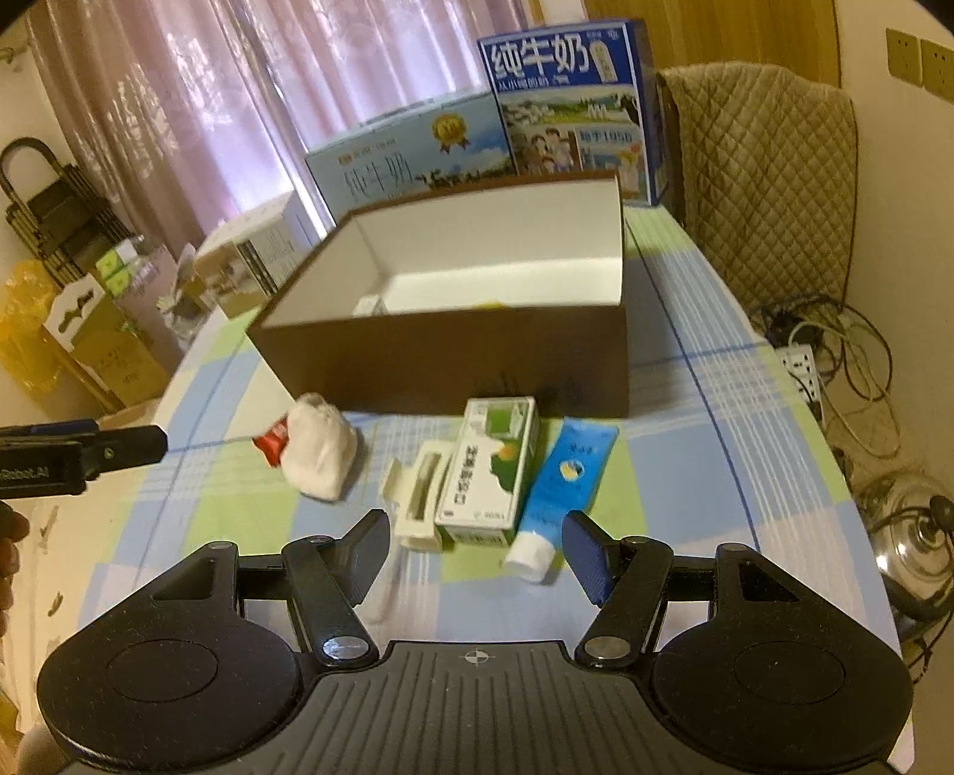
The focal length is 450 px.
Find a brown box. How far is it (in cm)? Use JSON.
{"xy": [492, 289], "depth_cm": 50.9}
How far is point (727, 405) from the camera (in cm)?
32.4
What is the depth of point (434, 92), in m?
1.19
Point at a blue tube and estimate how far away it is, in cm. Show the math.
Position in the image: (564, 485)
Opposite edges: (532, 484), (584, 510)
Span in pixels = √((584 - 532)² + (510 - 484)²) = 58 px
True span ≈ 4.1 cm
Distance from the camera = focal length · true span / span in pixels = 450 · 4.1 / 58 = 31.8 cm
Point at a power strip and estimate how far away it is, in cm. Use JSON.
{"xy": [796, 359], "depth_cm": 58.5}
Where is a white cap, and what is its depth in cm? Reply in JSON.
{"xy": [531, 555], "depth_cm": 26.6}
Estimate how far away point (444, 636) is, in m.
0.27
